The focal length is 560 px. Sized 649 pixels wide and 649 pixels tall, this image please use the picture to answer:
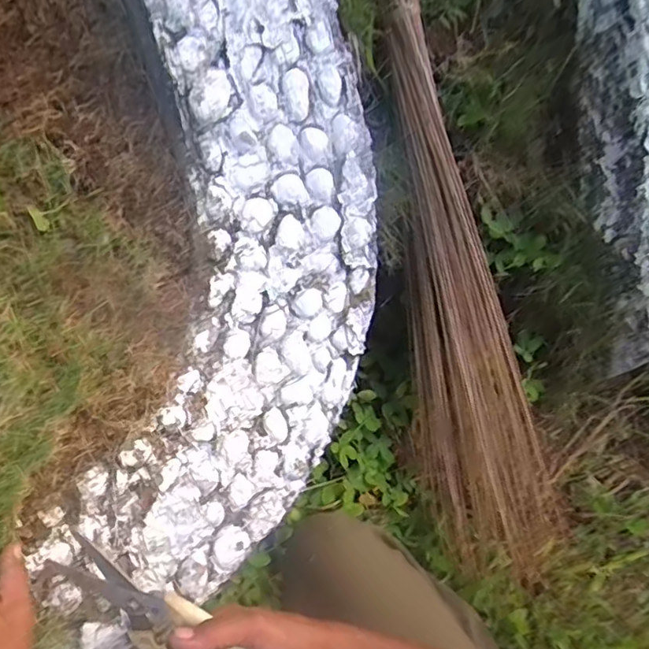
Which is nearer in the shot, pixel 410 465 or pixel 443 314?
pixel 443 314

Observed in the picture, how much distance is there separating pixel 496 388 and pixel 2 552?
520 millimetres

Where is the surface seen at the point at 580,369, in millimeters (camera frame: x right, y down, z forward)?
(325, 66, 773)

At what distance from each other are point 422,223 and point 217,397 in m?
0.287

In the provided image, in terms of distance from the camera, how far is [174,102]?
46.9 centimetres

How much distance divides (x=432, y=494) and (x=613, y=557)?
33.2 centimetres

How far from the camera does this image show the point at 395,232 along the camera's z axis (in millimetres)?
617

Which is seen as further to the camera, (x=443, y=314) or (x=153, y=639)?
(x=443, y=314)

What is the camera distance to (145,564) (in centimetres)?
41.6

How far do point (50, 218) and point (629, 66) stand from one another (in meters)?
0.588

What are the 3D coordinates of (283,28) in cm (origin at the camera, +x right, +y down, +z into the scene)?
(-3.7, -23.3, 49.6)

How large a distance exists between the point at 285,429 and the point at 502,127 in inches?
16.37

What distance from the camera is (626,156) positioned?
2.234 ft

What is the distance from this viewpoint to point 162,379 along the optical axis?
0.442m

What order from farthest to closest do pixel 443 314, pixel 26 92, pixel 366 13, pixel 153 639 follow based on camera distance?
pixel 443 314
pixel 366 13
pixel 26 92
pixel 153 639

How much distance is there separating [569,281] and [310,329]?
1.208 feet

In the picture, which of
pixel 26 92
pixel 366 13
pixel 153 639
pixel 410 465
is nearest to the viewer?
pixel 153 639

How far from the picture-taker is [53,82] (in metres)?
0.490

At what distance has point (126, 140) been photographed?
49.2cm

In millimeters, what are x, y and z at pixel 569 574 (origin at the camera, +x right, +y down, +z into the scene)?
(331, 345, 773)

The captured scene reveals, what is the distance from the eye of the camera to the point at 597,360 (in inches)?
29.96

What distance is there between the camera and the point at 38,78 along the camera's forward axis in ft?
1.606

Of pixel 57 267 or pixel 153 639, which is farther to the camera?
pixel 57 267
